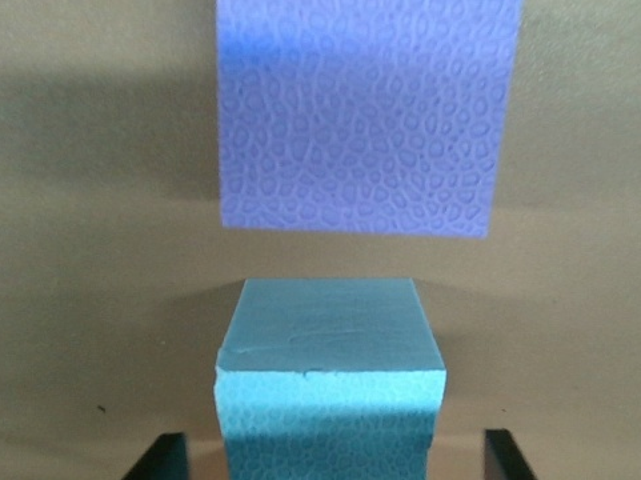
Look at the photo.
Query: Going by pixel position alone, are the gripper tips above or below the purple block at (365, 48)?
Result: below
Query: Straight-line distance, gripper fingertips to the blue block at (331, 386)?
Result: about 5 cm
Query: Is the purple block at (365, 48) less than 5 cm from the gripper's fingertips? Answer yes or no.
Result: no
